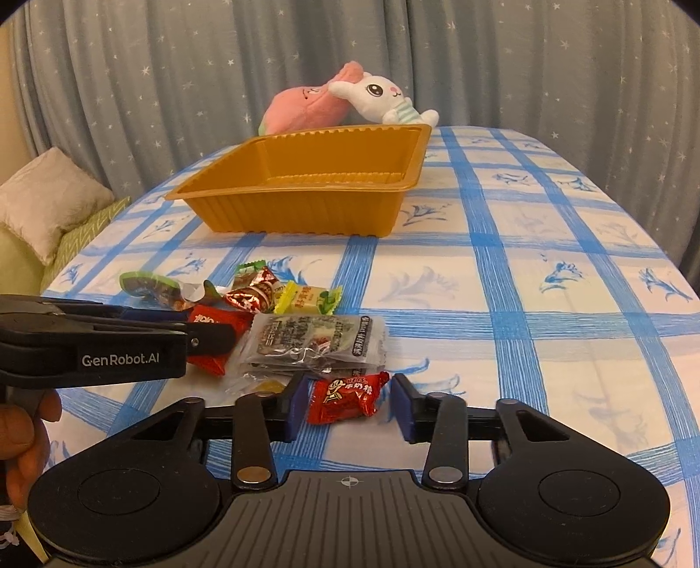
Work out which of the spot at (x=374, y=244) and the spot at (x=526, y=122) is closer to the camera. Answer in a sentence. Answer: The spot at (x=374, y=244) is nearer the lens.
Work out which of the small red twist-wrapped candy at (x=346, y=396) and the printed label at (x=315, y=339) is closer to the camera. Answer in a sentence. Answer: The small red twist-wrapped candy is nearer the lens.
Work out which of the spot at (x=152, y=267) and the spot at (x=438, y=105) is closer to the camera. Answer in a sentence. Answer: The spot at (x=152, y=267) is nearer the lens.
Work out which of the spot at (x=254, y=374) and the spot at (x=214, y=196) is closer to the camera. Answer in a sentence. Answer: The spot at (x=254, y=374) is nearer the lens.
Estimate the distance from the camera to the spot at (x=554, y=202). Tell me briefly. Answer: Around 325 millimeters.
